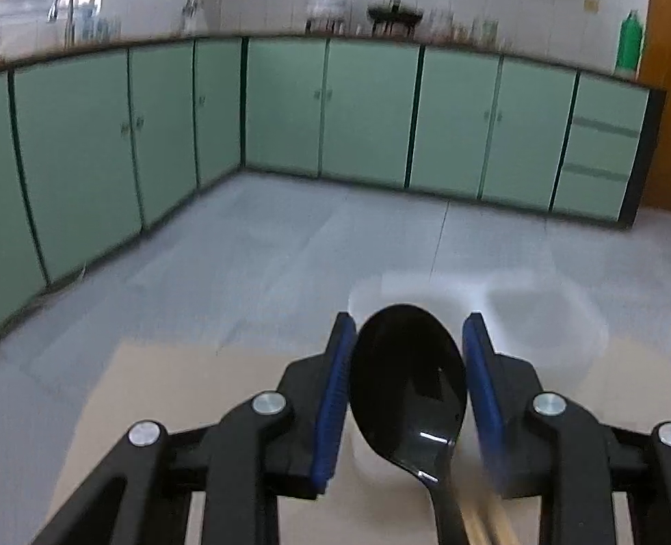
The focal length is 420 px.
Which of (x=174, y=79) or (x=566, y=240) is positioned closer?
(x=174, y=79)

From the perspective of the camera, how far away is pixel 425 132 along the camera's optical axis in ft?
6.149

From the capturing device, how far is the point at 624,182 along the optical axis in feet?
5.375

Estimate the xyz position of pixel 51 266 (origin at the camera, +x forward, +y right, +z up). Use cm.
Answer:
(116.3, -94.9, -1.1)

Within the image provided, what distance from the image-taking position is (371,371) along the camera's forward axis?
0.369 feet

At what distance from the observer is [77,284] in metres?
1.287

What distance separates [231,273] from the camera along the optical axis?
1.415 m

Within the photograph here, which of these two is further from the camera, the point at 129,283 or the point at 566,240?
the point at 566,240

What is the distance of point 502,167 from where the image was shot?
1.830 m

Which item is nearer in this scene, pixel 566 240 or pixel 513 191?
pixel 566 240

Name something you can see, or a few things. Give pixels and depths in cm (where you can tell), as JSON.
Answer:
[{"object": "container", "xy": [544, 324]}, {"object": "black plastic spoon", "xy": [408, 386], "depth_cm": 10.7}, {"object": "beige worktop", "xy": [133, 386], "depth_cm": 31.9}]

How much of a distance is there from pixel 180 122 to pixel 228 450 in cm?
182.4

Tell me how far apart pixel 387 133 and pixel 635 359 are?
1779 millimetres

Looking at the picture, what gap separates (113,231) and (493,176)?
168.0cm

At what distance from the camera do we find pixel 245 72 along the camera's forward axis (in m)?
2.012

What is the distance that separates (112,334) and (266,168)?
1.406 metres

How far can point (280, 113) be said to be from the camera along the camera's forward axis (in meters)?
2.072

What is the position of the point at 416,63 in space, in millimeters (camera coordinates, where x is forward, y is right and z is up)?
(1723, 348, 948)
